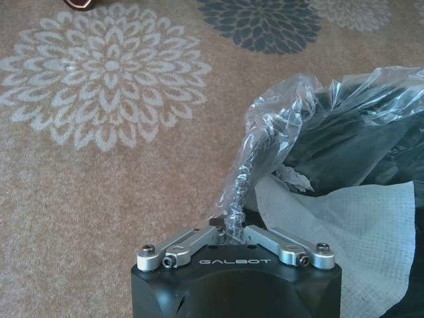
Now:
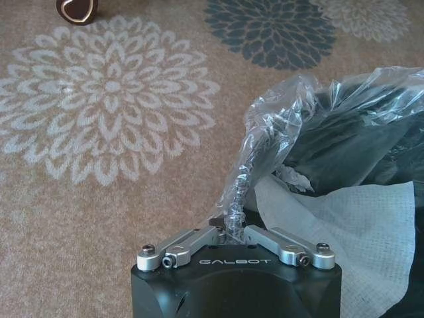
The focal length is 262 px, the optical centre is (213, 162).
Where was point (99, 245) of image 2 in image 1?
[99, 202]
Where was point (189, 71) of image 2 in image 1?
[183, 54]
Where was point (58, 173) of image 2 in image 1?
[62, 139]
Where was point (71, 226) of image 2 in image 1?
[73, 185]
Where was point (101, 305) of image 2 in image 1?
[101, 252]
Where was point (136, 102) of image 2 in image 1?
[134, 79]
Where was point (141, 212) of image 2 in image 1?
[138, 174]
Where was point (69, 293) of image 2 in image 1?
[72, 242]
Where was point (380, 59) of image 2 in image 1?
[362, 47]
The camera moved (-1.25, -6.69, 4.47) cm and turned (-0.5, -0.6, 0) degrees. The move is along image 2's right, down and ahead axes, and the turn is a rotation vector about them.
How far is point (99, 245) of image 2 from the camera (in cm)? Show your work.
In image 1: (99, 202)
Lens distortion: small
Corrected for the turn = (99, 202) rotated by (0.5, 0.6, 0) degrees = (102, 199)
Parallax in y = 199 - 245 = -46 px
Pixels from centre = 199 - 162 = 37 px
Depth = (focal length · move down - pixels from centre · move ahead) / parallax = (262 · (-6.69) - 37 · 4.47) / (-46) = (-1752.78 - 165.39) / (-46) = -1918.17 / (-46) = 41.7 cm
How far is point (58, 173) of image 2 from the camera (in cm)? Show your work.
In image 1: (62, 139)
Lens distortion: small
Corrected for the turn = (62, 139) rotated by (0.5, 0.6, 0) degrees = (66, 137)
Parallax in y = 137 - 173 = -36 px
Pixels from centre = 137 - 162 = -25 px
Depth = (focal length · move down - pixels from centre · move ahead) / parallax = (262 · (-6.69) - (-25) · 4.47) / (-36) = (-1752.78 - (-111.75)) / (-36) = -1641.03 / (-36) = 45.6 cm
